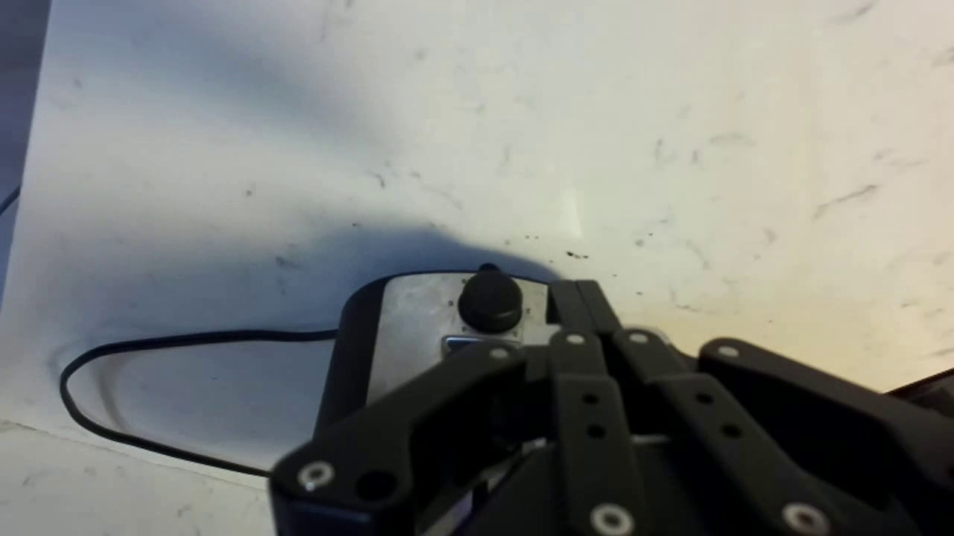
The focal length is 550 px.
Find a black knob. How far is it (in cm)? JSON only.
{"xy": [492, 296], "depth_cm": 23.7}
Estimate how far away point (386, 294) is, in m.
0.257
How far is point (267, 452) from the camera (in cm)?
47.0
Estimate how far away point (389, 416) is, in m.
0.099
